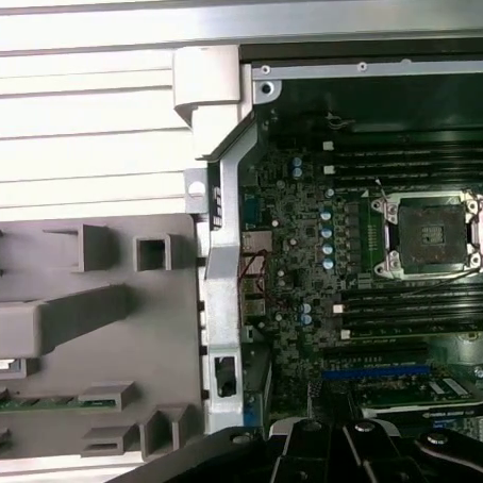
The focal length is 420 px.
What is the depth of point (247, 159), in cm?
24.1
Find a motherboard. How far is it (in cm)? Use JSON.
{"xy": [417, 262], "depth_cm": 36.2}
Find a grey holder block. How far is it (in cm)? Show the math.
Position in the image: (94, 238)
Opposite edges: (78, 227), (84, 271)
Apparent size = √((84 - 78)² + (271 - 227)²) = 44 px
Actual size ≈ 3.6 cm
Distance = focal length · actual size / apparent size = 420 · 3.6 / 44 = 34.4 cm
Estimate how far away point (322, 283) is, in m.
0.362
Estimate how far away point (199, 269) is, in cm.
37.9
